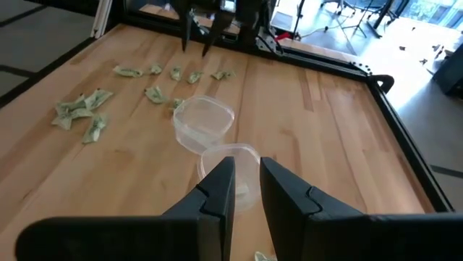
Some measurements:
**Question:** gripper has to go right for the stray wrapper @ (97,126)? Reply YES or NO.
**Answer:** NO

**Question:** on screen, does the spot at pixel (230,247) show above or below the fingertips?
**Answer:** below

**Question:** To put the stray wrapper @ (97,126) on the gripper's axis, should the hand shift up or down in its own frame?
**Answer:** down

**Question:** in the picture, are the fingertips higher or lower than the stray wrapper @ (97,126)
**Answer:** lower

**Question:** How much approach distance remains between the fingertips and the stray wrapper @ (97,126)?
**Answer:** 24.9 centimetres

